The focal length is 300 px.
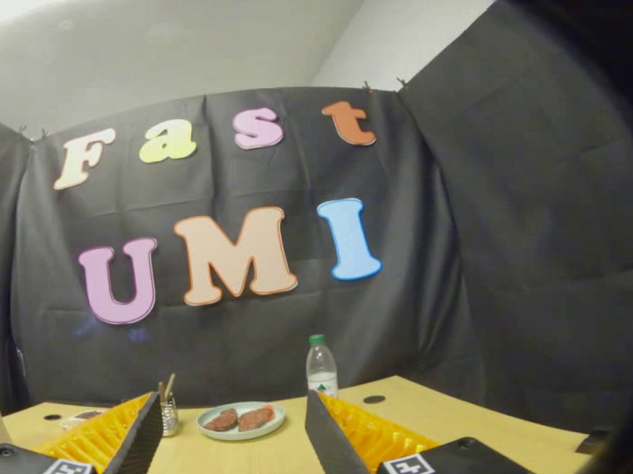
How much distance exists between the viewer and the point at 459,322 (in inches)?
38.52

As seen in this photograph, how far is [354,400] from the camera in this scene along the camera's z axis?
673 mm

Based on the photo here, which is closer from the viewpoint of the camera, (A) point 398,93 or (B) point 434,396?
(B) point 434,396

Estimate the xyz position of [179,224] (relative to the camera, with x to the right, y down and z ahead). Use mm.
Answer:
(-475, -61, 974)

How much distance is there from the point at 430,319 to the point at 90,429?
3.486 ft

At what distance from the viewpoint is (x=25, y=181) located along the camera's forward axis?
892 mm

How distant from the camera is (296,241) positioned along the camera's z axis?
1.037 m

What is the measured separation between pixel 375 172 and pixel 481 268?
1.954 ft

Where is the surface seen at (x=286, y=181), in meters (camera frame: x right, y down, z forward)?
(-0.103, -0.245, 1.119)

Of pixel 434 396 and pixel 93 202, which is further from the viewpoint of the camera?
pixel 93 202

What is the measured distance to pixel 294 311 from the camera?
947 mm

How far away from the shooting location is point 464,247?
3.520 feet

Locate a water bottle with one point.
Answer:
(321, 366)

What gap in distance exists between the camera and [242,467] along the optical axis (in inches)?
14.07

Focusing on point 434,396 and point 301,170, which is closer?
point 434,396

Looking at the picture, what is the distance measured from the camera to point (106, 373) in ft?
2.380

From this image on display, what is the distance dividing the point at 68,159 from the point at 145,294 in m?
0.888

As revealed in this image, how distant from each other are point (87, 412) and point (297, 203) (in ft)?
3.635
